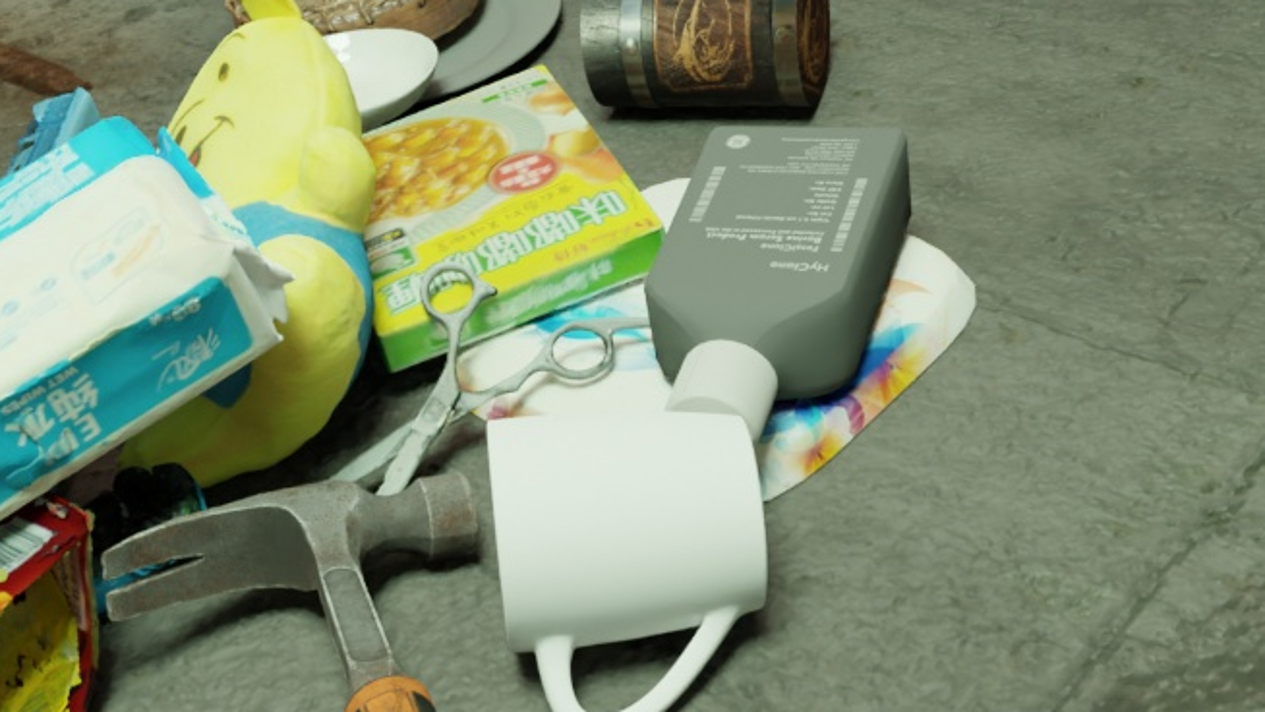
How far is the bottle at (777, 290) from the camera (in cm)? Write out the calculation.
Opposite edges: (765, 127), (765, 422)
True span ≈ 11.6 cm
Span in the image = 422 − 127 = 295 px
Focal length ≈ 1770 px
Depth = focal length × true span / span in the image = 1770 × 11.6 / 295 = 69.6 cm
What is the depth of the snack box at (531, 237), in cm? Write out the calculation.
Opposite edges: (374, 332), (659, 221)
True span ≈ 14.0 cm
Span in the image = √((659 − 374)² + (332 − 221)²) = 306 px
Depth = focal length × true span / span in the image = 1770 × 14.0 / 306 = 81.0 cm
